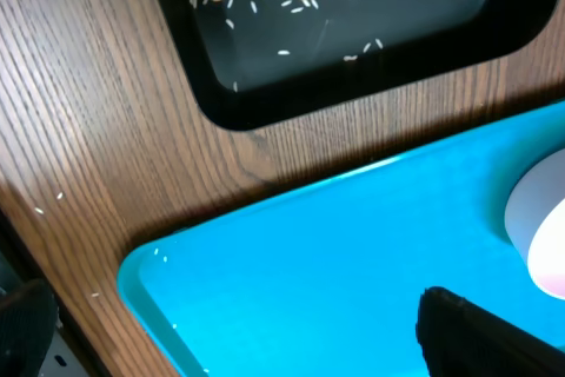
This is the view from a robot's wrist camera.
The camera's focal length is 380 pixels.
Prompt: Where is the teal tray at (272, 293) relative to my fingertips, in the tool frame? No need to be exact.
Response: Go 3 centimeters to the right, 17 centimeters down and 18 centimeters forward.

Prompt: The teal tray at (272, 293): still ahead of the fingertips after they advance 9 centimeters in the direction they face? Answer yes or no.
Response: Yes.

